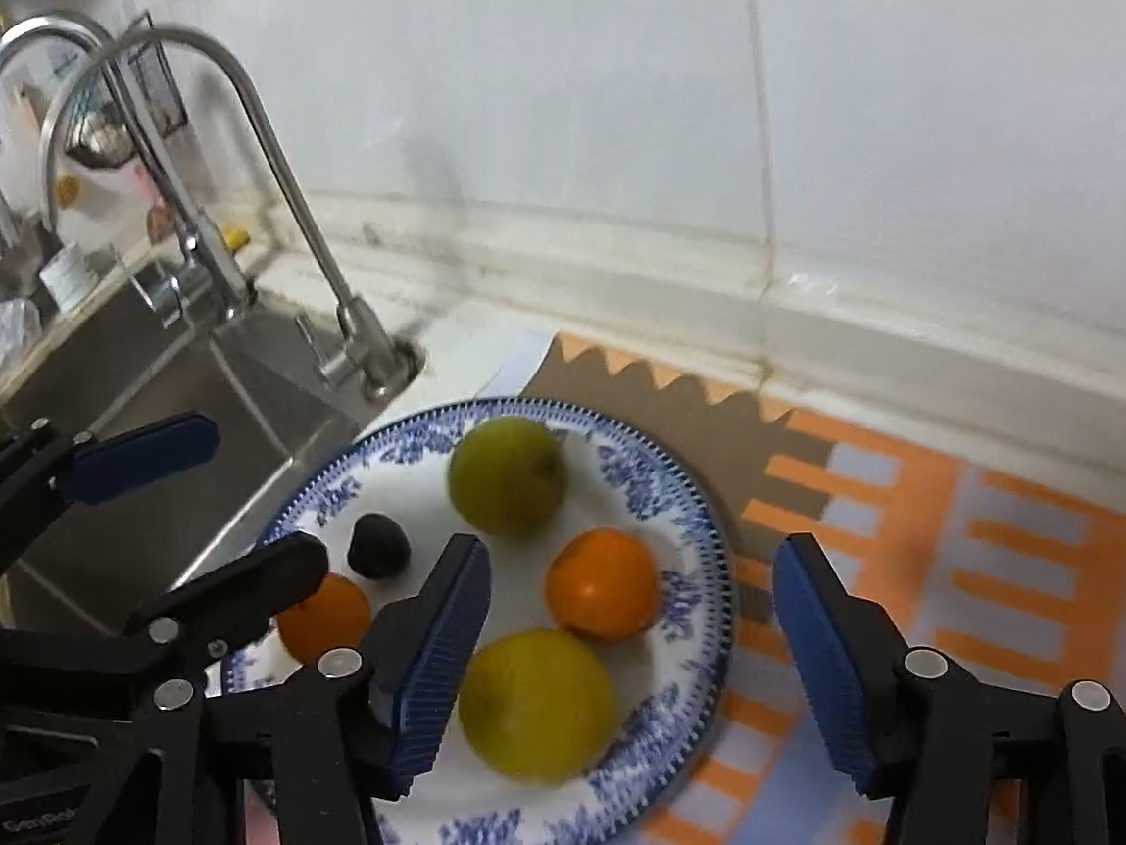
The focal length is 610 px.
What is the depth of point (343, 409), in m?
0.36
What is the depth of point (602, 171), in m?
0.29
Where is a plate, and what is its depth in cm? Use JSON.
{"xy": [466, 829], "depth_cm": 15.1}
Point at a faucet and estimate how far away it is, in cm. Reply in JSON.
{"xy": [368, 351], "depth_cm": 34.4}
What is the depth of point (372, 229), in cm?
41.9
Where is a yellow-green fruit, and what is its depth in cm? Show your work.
Pixel: (505, 471)
Edge pixels: (507, 417), (507, 537)
Apparent size = 537 - 417 = 120 px
Actual size ≈ 4.9 cm
Depth = focal length · actual size / apparent size = 610 · 4.9 / 120 = 24.9 cm
